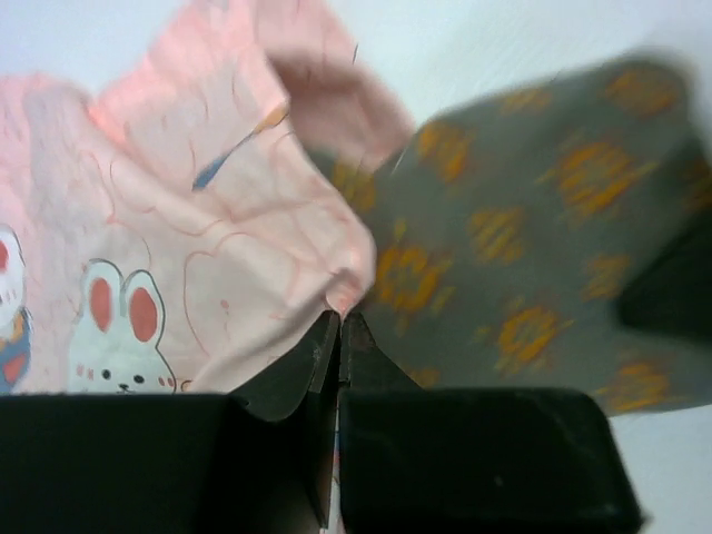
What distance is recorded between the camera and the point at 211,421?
0.106ft

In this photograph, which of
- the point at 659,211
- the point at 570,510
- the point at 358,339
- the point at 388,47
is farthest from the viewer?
the point at 388,47

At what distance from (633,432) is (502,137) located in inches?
6.06

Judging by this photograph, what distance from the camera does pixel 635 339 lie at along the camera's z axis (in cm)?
18.3

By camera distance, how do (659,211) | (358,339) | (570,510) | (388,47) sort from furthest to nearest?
(388,47) > (659,211) > (358,339) > (570,510)

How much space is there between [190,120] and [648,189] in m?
0.21

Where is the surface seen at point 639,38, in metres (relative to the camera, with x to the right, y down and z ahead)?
(0.140, -0.117, 0.214)

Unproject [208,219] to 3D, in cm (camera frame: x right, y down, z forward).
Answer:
(-6.5, -2.3, 18.7)

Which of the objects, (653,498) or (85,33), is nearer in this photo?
(653,498)

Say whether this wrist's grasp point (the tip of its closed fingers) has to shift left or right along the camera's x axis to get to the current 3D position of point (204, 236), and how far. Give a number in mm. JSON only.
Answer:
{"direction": "left", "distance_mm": 60}

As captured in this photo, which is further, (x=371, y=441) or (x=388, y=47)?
(x=388, y=47)

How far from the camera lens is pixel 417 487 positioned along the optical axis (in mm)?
30

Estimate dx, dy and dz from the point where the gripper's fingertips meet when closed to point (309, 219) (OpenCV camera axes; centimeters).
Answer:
(-1.4, -3.7, 2.3)

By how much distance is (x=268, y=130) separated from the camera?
0.18 metres

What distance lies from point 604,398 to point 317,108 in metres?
0.19

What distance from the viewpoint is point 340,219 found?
0.549 feet

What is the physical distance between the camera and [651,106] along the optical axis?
0.610ft

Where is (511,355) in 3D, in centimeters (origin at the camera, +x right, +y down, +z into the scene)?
(6.8, 3.7, 19.3)

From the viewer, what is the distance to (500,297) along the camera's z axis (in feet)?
0.63

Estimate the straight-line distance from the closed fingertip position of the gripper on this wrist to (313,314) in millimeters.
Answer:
18

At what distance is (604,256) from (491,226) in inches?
1.94

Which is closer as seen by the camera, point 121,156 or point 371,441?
point 371,441

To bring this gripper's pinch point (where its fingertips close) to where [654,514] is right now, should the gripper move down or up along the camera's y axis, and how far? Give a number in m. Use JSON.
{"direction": "down", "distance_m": 0.098}

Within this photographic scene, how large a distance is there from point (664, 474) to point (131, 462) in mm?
253

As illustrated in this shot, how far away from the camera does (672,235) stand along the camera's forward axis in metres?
0.18

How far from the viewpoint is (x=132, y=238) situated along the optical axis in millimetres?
209

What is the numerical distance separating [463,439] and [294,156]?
16.1 centimetres
